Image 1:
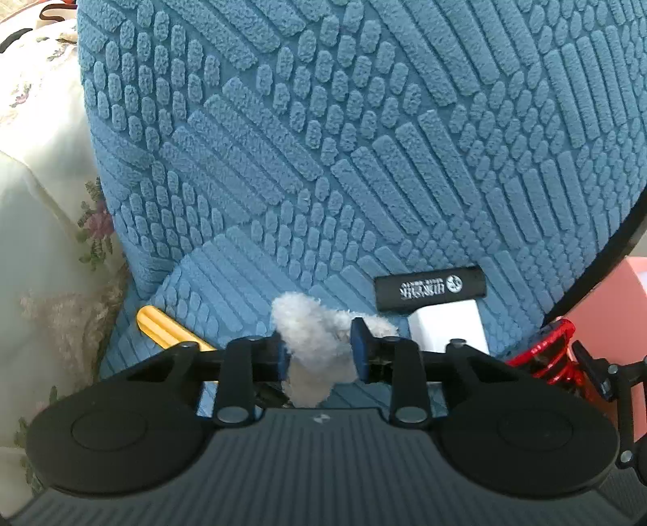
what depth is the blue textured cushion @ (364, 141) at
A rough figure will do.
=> 14 centimeters
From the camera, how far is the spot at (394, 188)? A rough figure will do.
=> 16 centimeters
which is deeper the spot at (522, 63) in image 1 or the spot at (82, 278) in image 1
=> the spot at (82, 278) in image 1
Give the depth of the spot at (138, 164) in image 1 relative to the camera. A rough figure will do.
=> 14 centimeters
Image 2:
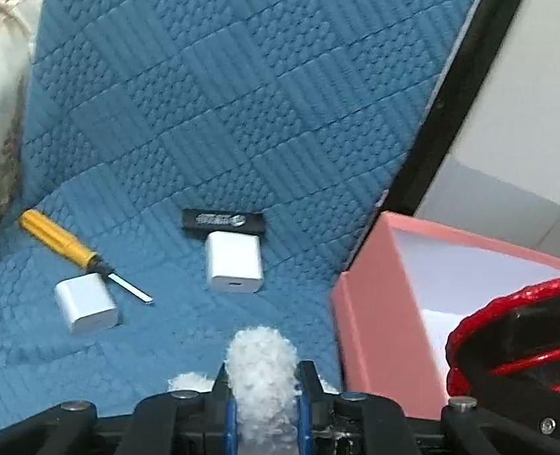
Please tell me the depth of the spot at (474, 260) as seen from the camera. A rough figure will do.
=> 54 centimeters
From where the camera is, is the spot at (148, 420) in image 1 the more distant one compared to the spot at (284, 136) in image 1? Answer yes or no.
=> no
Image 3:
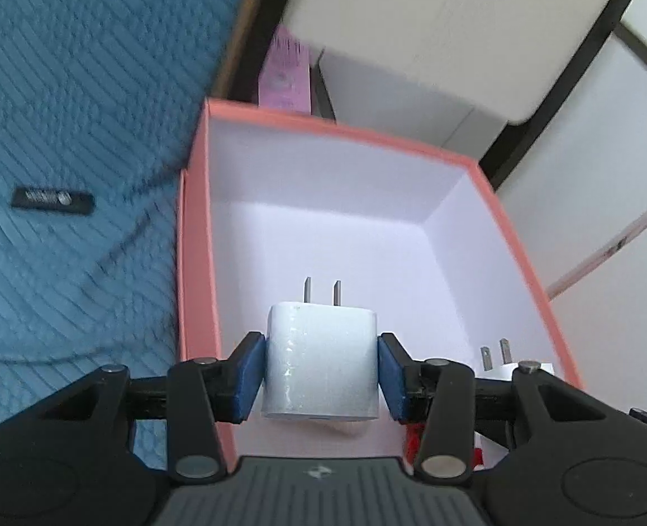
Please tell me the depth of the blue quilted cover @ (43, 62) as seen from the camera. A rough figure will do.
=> 29 centimeters
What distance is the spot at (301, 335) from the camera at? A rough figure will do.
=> 14 centimeters
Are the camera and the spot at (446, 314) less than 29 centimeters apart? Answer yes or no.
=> no
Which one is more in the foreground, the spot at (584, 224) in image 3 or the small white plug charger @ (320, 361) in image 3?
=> the small white plug charger @ (320, 361) in image 3
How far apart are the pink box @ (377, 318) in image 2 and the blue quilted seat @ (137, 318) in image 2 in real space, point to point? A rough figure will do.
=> 22 centimeters
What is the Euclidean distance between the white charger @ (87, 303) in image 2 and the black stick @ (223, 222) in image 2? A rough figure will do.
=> 17 centimeters
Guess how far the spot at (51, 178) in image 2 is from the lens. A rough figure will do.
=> 50 centimeters
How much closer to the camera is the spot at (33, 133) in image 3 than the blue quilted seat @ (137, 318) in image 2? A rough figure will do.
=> 12 centimeters
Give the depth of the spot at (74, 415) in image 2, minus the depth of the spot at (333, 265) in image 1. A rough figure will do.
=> -11 centimeters
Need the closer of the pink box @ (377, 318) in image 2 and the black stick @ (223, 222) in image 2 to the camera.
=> the pink box
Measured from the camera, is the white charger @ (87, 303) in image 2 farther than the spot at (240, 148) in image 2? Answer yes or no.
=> no
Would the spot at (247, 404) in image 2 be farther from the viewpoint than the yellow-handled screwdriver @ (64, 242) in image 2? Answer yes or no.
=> no
